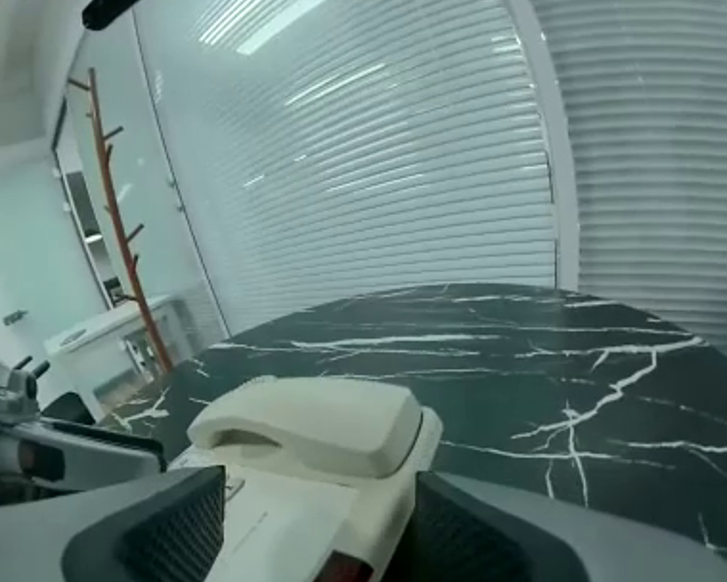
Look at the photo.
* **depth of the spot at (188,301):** 112.0 cm
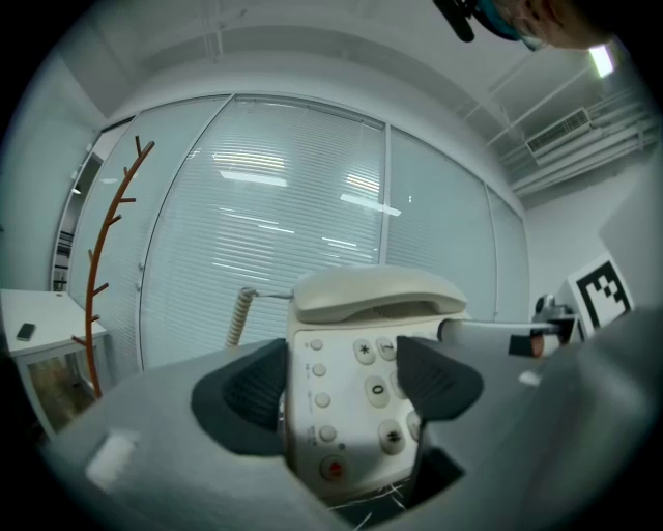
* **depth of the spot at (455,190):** 90.8 cm
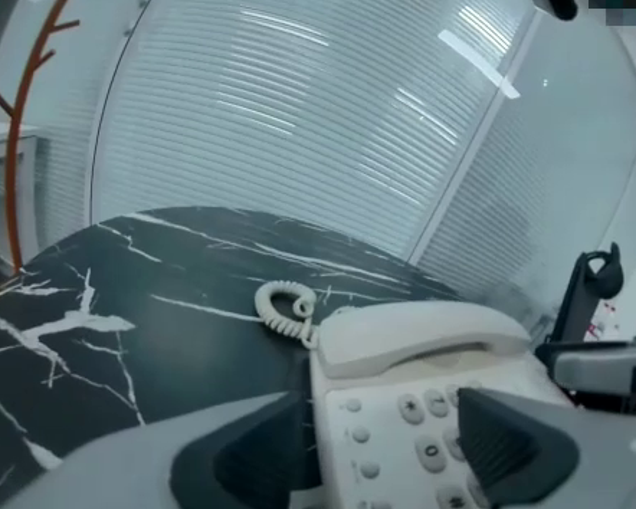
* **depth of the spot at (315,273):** 31.7 cm
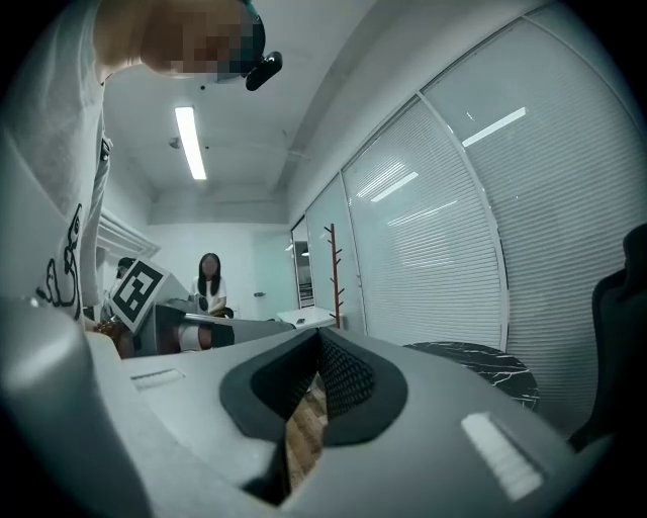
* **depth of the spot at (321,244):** 206.2 cm
